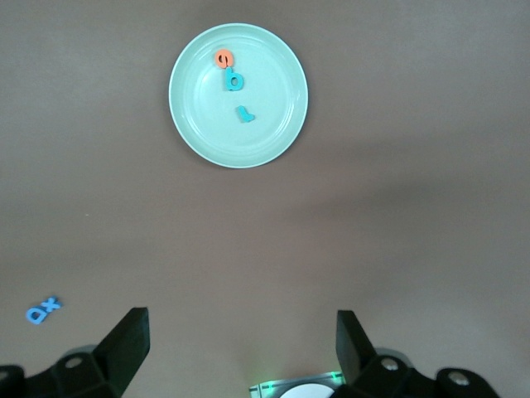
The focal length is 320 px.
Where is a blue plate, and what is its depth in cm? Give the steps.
Position in the image: (209, 119)
Opposite edges: (238, 23), (238, 167)
Size in the image = 167 - 23 = 144 px
Actual size ≈ 20.0 cm
Depth = focal length · actual size / size in the image = 320 · 20.0 / 144 = 44.4 cm
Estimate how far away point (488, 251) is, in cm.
60.0
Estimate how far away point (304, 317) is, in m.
0.616
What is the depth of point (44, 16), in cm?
43.1
